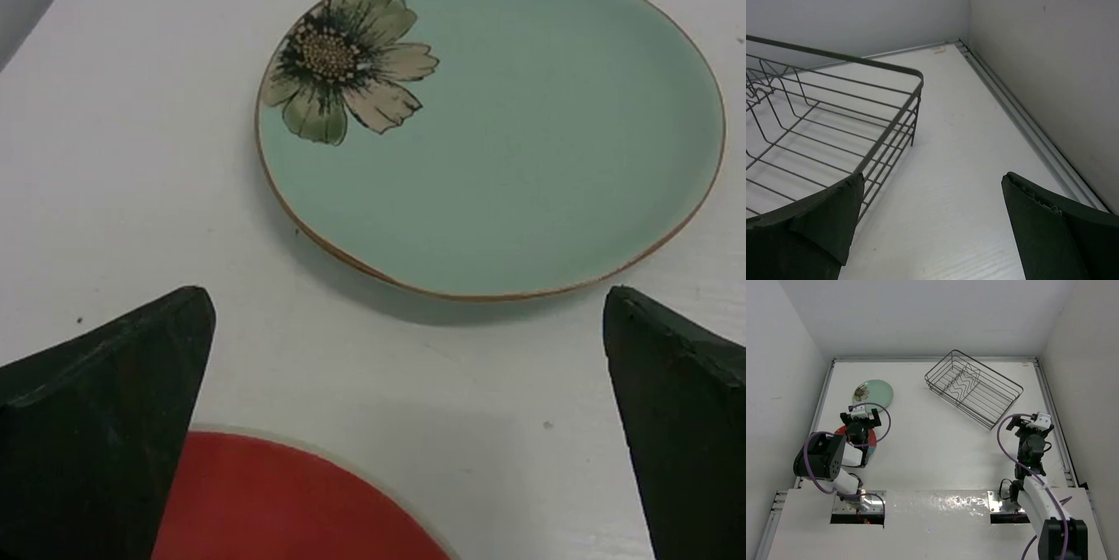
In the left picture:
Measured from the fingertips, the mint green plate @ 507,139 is fifteen centimetres away.
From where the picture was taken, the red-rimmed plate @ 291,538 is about nineteen centimetres away.
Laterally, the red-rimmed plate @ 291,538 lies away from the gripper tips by three centimetres left.
